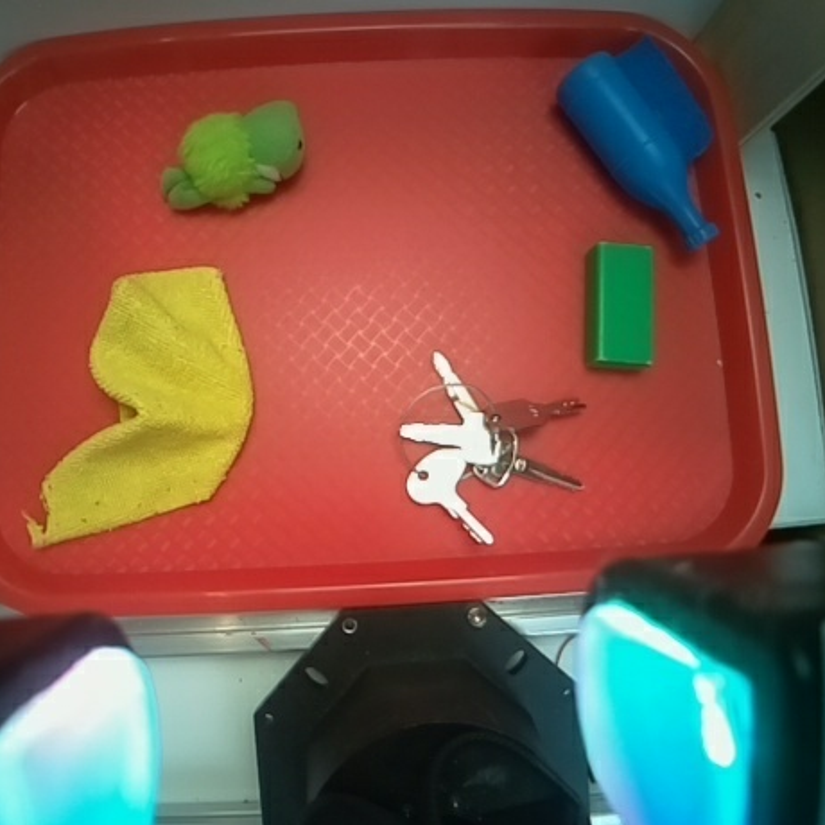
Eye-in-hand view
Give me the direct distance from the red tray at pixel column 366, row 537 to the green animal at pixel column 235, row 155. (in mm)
Around 194 mm.

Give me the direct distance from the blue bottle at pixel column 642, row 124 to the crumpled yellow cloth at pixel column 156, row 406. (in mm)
Around 276 mm.

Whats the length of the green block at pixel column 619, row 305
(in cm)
My estimate is 6 cm.

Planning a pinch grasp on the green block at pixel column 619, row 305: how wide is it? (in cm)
My estimate is 3 cm.

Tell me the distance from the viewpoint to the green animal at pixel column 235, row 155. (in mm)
It's 278 mm away.

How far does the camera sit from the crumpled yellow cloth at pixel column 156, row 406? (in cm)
Roughly 27 cm.

